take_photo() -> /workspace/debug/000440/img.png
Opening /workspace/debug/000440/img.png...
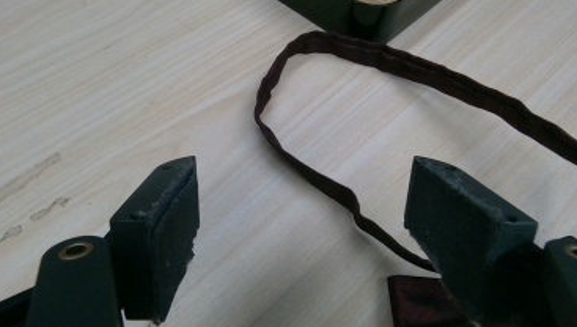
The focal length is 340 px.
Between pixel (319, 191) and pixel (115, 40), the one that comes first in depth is pixel (319, 191).
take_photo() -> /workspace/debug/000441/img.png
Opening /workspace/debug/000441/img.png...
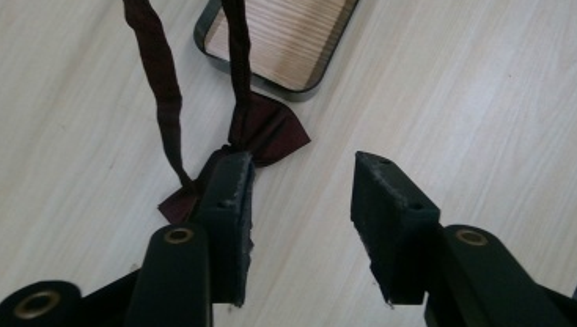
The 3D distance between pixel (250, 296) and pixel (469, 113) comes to 21.2 centimetres.
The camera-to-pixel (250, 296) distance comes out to 25.0 centimetres.
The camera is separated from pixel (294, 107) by 26.2 centimetres.
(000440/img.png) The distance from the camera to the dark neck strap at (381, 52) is 19.1 centimetres.
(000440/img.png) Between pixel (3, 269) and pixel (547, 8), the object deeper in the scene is pixel (547, 8).
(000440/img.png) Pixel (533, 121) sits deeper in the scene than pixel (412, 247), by 2.5 centimetres.
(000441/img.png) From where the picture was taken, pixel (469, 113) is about 26.0 centimetres away.
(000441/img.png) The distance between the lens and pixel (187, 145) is 26.0 centimetres.
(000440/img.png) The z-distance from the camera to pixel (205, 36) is 20.9 centimetres.
